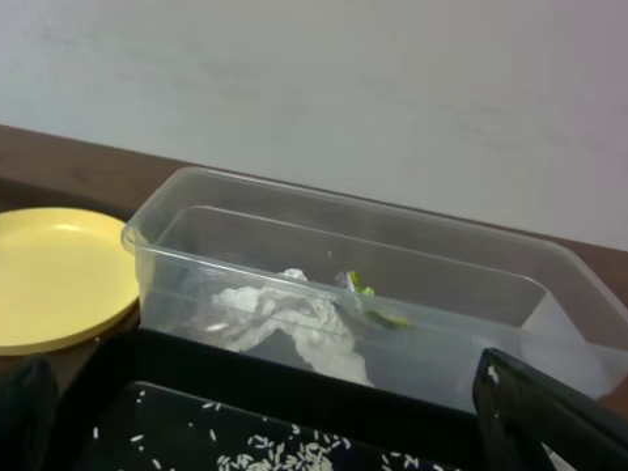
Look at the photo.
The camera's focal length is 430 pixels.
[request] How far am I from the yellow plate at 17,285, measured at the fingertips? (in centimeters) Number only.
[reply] 31.8
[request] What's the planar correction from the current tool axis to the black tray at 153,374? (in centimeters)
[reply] 6.9 left, 13.0 down
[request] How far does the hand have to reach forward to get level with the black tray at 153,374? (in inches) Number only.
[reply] 5.7
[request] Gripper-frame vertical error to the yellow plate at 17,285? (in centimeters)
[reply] 11.2 down
